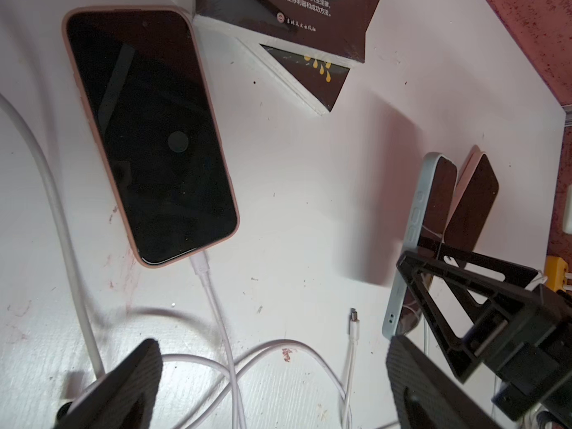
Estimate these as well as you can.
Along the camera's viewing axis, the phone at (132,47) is 17.0 cm out.
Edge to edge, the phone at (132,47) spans 7.3 cm.
